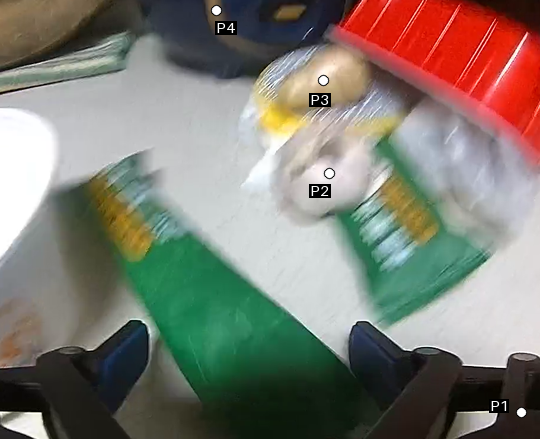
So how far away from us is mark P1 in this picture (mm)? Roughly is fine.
63 millimetres.
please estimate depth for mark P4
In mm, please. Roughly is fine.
301 millimetres.
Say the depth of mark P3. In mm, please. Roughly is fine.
252 millimetres.
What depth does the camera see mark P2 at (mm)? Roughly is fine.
210 millimetres.
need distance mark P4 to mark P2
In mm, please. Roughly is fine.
175 millimetres.
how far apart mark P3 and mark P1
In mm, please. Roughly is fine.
222 millimetres.
